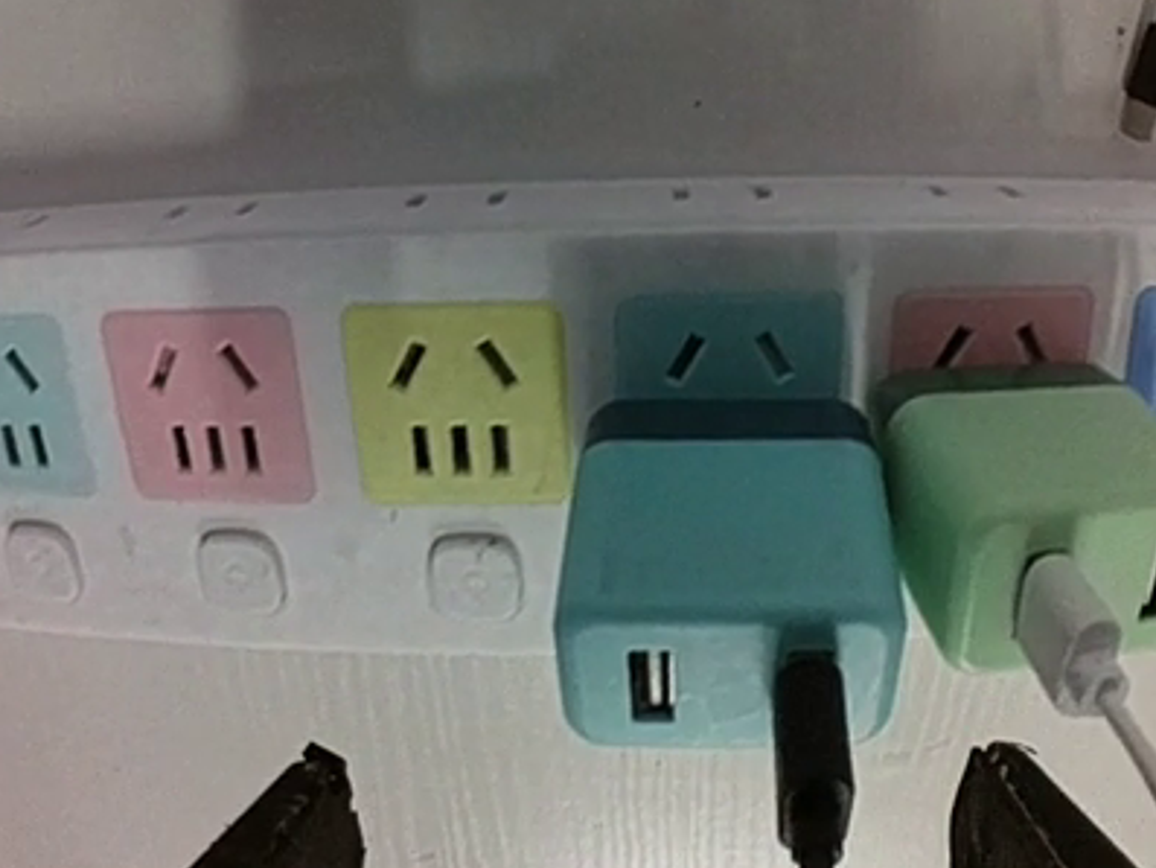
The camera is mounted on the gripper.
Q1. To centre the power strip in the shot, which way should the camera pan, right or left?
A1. left

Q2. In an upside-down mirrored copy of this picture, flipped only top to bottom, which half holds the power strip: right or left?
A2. left

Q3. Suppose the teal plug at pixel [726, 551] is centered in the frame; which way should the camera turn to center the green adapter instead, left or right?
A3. right

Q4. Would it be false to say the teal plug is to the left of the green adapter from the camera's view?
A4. no

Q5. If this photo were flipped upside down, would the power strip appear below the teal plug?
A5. yes

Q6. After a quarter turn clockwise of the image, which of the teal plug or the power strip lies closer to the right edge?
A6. the power strip

